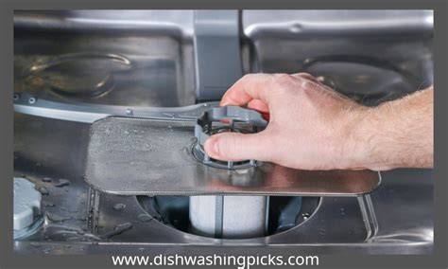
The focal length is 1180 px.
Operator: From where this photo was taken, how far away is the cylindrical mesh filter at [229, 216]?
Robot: Roughly 1.167 m.
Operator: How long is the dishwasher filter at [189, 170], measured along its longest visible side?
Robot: Roughly 0.279 m.
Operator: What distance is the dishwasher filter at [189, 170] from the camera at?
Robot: Roughly 1.135 m.
